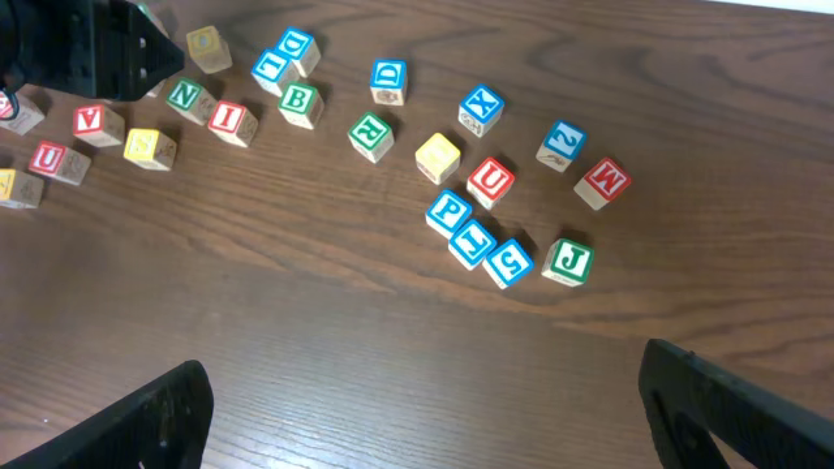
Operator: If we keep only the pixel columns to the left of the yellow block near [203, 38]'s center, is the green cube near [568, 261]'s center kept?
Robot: no
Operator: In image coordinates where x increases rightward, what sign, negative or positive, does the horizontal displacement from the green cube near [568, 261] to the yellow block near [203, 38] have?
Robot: negative
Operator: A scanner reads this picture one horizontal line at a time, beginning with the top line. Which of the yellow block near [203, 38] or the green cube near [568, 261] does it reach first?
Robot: the yellow block
